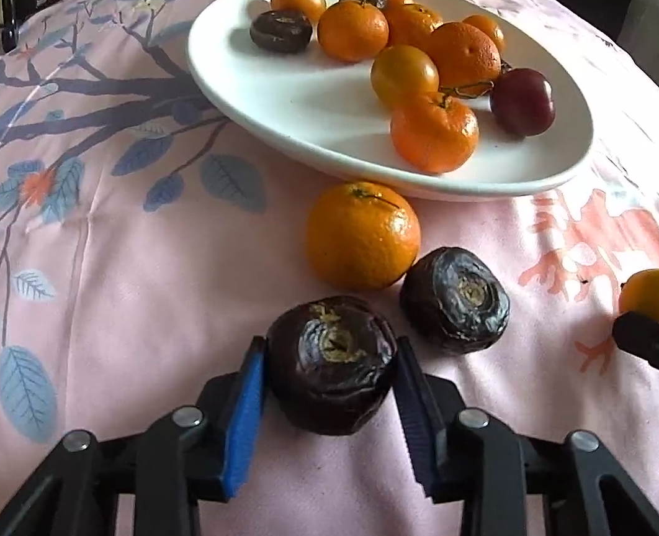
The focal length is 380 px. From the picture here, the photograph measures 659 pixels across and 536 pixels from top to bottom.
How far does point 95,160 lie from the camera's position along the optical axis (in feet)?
0.55

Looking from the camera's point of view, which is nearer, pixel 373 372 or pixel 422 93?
pixel 373 372

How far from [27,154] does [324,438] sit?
8.74 inches

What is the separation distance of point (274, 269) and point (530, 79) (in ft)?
0.56

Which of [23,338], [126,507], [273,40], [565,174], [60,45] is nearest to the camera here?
[126,507]

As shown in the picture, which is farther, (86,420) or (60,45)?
(60,45)

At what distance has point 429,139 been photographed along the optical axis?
0.15m

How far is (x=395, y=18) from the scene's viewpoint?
208 millimetres

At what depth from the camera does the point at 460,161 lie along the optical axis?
6.26 inches

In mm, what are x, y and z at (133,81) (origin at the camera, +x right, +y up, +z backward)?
(-129, 121, -205)

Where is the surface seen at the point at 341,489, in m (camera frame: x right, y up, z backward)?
(0.004, -0.072, -0.109)

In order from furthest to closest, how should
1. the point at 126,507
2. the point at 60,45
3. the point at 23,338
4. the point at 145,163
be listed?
the point at 60,45, the point at 145,163, the point at 23,338, the point at 126,507

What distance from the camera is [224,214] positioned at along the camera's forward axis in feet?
0.52

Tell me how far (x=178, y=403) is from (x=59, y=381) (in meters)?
0.05

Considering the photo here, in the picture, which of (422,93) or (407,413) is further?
(422,93)

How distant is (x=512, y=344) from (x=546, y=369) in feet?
0.06

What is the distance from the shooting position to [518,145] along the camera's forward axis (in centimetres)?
19.5

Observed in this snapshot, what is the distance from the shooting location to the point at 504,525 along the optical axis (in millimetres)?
46

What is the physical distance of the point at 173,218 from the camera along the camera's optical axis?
6.01 inches

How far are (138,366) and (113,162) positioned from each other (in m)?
0.11

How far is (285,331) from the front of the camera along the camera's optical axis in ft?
0.37

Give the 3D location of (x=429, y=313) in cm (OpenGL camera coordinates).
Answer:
(3.4, -1.6, -12.7)

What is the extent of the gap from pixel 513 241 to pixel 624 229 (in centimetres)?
9.4
